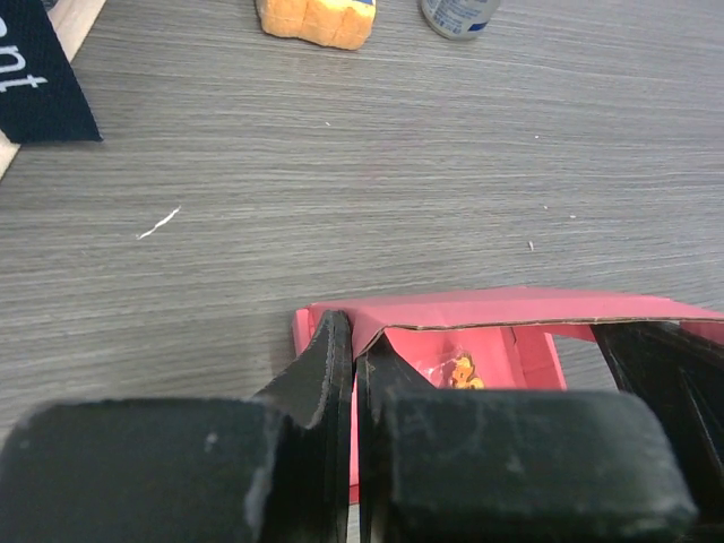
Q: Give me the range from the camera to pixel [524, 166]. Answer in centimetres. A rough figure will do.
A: 30 cm
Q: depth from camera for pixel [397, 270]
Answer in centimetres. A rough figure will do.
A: 25 cm
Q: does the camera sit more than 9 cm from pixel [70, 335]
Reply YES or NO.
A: YES
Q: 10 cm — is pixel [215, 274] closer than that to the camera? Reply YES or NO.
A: NO
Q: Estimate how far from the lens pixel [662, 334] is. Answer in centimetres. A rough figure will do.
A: 16 cm
